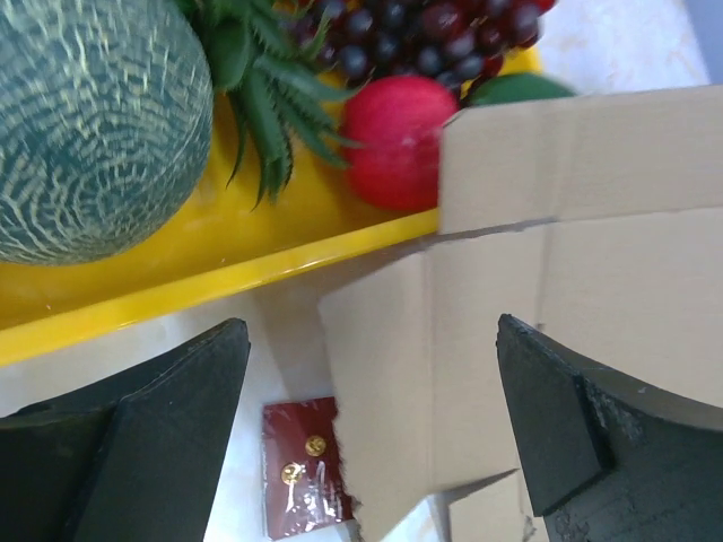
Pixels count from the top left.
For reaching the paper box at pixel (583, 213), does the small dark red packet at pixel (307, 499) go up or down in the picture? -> up
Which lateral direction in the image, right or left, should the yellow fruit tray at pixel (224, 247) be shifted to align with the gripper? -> right
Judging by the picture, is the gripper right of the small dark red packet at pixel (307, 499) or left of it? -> right
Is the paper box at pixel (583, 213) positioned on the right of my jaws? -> yes
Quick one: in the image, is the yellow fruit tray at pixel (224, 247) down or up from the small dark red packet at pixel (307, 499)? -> up
